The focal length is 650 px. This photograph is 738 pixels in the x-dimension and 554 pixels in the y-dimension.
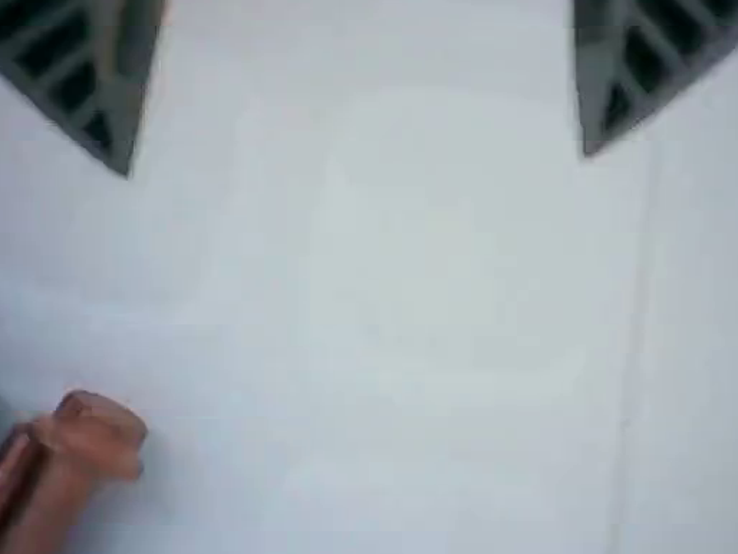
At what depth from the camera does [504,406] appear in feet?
0.859

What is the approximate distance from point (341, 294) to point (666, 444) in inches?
5.65

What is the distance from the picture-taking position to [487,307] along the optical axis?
25.8 cm

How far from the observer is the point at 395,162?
253mm

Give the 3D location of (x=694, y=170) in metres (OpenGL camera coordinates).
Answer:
(0.125, 0.041, -0.254)

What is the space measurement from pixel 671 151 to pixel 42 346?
0.851ft

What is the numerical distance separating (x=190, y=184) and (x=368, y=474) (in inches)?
5.38

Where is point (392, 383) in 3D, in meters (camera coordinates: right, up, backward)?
(0.010, -0.043, -0.261)

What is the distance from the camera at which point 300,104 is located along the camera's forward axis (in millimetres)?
251

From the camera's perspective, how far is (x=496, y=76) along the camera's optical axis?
25.1 centimetres

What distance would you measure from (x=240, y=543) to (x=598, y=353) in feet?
0.540

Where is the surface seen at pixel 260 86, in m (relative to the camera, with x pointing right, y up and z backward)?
(-0.042, 0.074, -0.251)

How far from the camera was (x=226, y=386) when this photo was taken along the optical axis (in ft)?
0.857

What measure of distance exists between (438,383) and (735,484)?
12.6 cm

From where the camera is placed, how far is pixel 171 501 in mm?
266

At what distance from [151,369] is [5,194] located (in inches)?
3.53

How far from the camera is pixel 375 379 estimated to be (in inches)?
10.27

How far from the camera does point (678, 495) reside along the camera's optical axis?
0.265 meters
